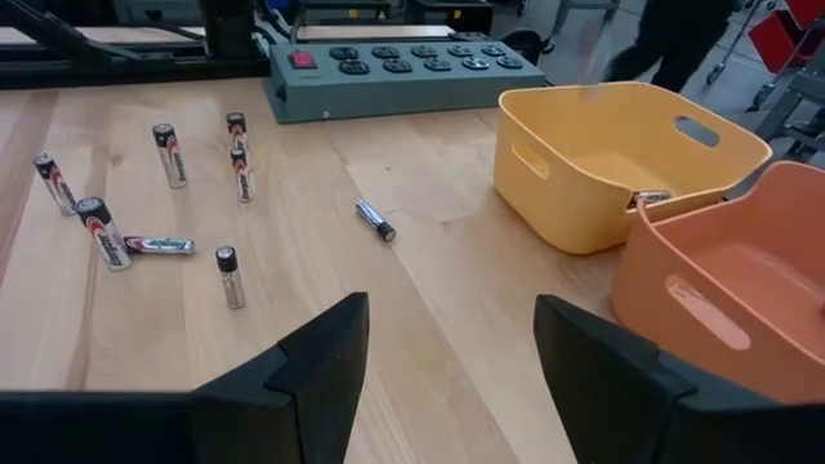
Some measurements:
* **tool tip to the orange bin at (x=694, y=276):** 0.164m
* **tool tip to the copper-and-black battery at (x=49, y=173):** 0.295m
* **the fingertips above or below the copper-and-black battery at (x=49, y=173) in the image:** below
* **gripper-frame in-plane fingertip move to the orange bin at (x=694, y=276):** 0.130m right / 0.038m down
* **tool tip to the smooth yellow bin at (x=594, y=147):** 0.383m
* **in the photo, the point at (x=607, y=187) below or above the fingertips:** above
